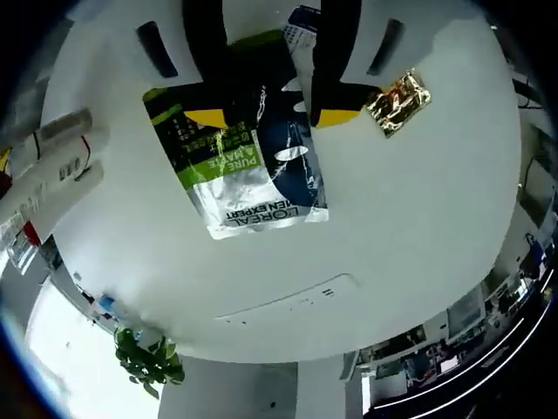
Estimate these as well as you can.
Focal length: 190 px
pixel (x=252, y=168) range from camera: 0.140m
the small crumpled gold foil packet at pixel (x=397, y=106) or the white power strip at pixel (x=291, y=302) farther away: the white power strip
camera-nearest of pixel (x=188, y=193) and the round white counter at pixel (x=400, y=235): pixel (x=188, y=193)
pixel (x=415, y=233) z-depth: 0.178m
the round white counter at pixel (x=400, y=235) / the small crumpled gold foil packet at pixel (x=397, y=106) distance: 0.143m
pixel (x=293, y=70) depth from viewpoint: 0.098m
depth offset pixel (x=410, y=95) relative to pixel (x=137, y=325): -0.503m
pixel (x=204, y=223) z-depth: 0.180m
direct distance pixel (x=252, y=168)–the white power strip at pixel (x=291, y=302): 0.220m
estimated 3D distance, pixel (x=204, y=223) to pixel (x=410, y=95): 0.226m
